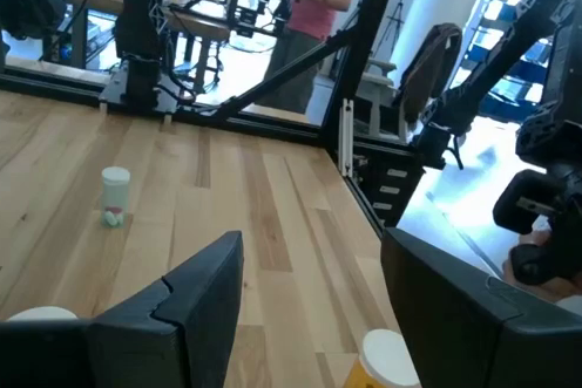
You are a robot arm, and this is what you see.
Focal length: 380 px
- Give the end-effector-frame move to the white cap @ (x=384, y=356), all three parts. Roughly is fine.
- 64 millimeters right; 150 millimeters down; 109 millimeters forward.
